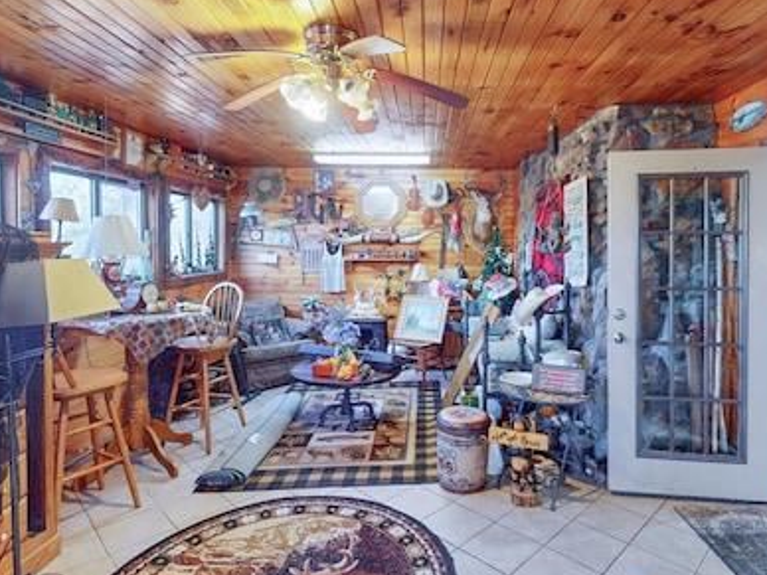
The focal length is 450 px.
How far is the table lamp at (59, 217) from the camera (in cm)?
285.5
